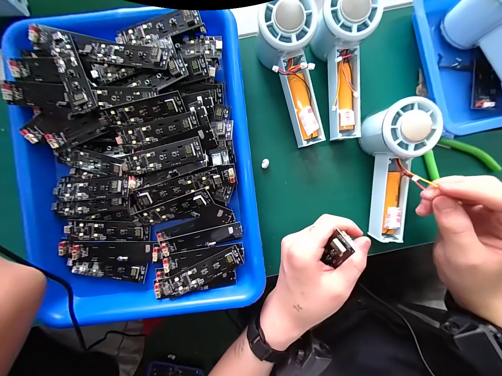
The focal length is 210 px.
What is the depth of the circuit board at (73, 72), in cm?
22.3
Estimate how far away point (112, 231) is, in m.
0.239
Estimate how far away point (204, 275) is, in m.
0.238
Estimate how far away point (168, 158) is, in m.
0.222
